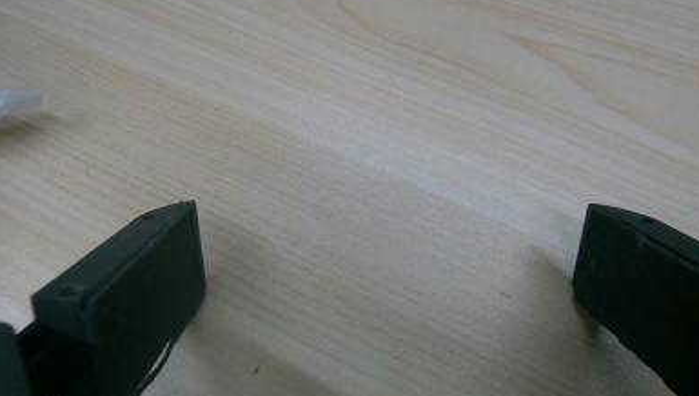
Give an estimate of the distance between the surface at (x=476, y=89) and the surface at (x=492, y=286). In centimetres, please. 6.3
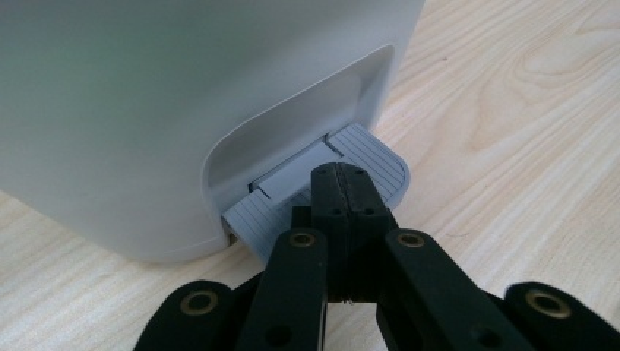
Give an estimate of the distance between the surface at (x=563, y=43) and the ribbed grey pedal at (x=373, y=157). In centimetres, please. 22.4
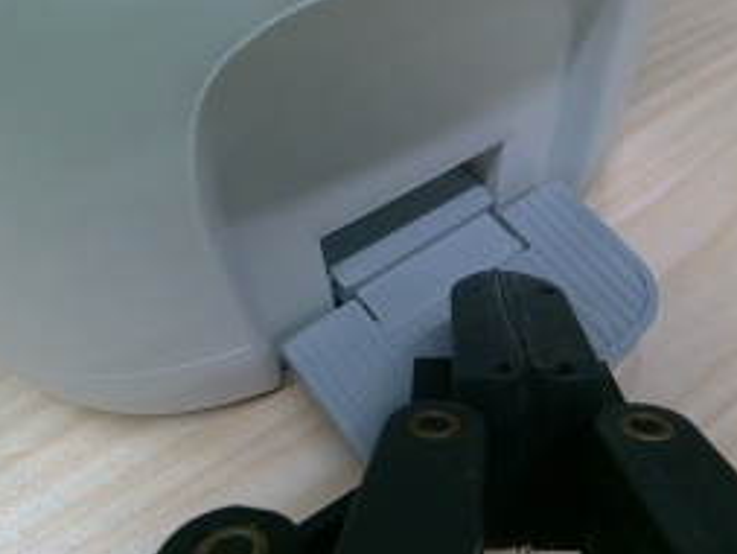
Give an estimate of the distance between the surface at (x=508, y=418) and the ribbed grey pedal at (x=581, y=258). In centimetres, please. 5.8
